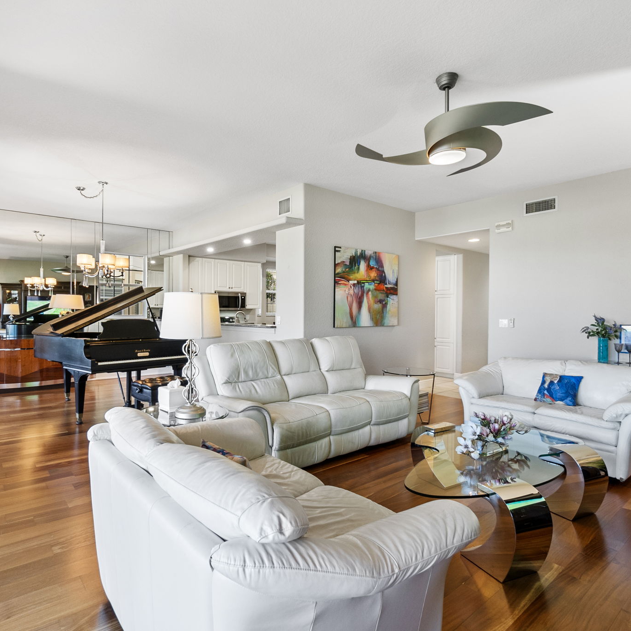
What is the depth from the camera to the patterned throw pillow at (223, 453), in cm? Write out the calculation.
Opposite edges: (201, 442), (248, 463)
Real span parallel to the image plane ≈ 22.2 cm
Span in pixels = √((248 - 201)² + (463 - 442)²) = 51 px
Focal length ≈ 430 px
Distance = focal length × real span / span in pixels = 430 × 22.2 / 51 = 187.2 cm
